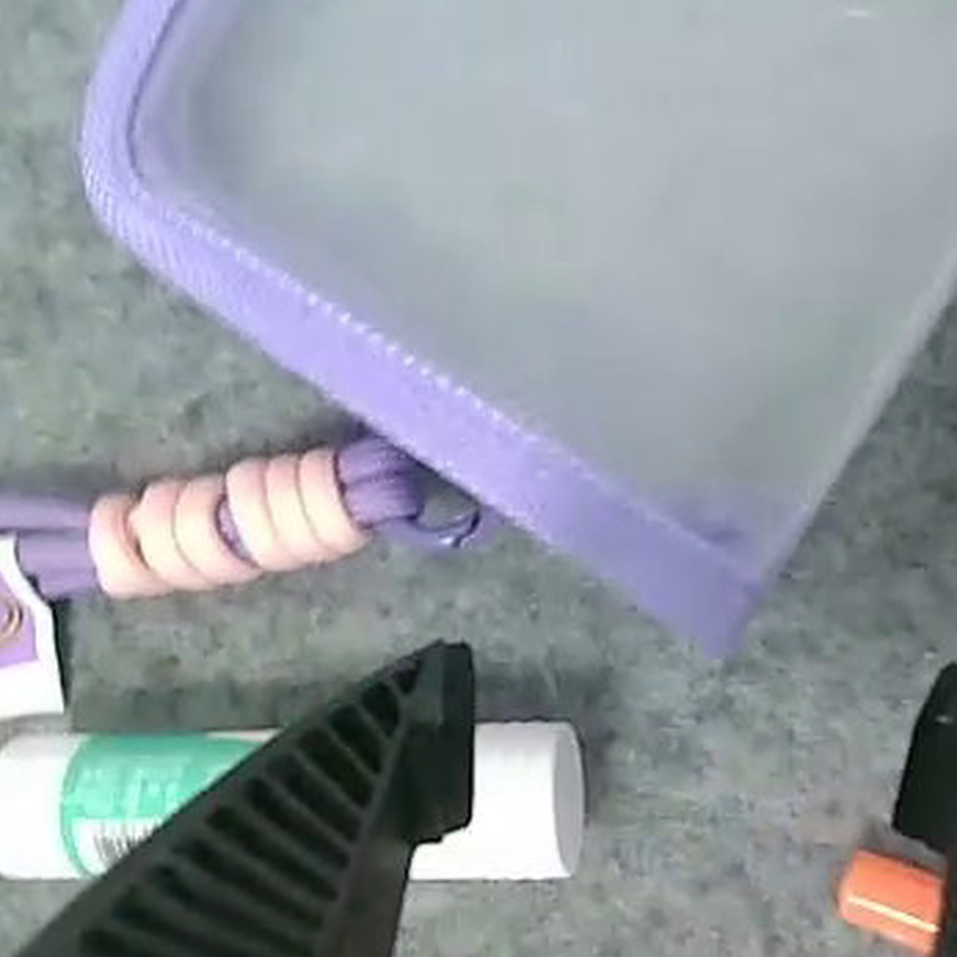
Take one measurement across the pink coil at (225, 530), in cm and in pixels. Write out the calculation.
Real size ≈ 1.7 cm
Edges: (213, 476), (238, 583)
Size in pixels = √((238 − 213)² + (583 − 476)²) = 110 px
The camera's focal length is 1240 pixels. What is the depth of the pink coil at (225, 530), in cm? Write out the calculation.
Depth = focal length × real size / size in pixels = 1240 × 1.7 / 110 = 19.2 cm
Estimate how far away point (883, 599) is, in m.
0.168
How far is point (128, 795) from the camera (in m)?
0.183
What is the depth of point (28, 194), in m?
0.204
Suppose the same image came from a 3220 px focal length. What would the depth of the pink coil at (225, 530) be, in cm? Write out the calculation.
Depth = focal length × real size / size in pixels = 3220 × 1.7 / 110 = 49.8 cm
